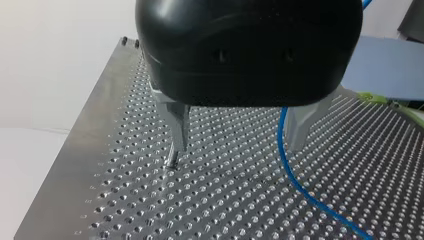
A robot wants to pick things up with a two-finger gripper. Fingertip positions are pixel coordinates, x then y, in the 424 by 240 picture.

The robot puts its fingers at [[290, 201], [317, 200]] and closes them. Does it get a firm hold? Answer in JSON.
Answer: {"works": false, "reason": "slips"}

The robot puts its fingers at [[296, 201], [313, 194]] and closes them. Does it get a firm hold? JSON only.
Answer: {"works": true}

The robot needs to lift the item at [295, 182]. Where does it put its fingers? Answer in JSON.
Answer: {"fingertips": [[277, 179], [298, 178]]}

